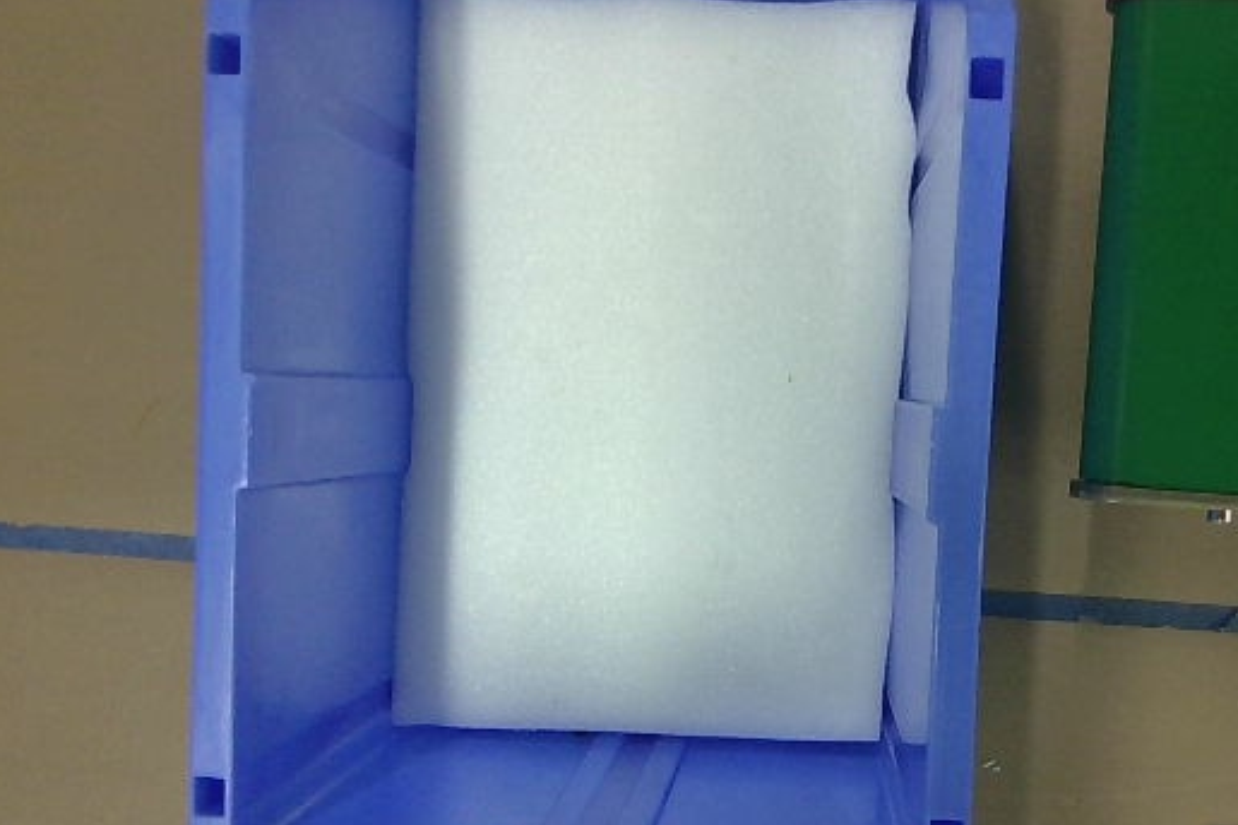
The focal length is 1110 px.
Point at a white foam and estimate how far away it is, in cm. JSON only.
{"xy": [657, 277], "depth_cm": 37.2}
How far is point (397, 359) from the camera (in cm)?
36.9
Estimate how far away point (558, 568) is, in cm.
37.5
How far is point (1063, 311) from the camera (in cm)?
40.0
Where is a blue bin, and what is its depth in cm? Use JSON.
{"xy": [328, 809], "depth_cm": 32.0}
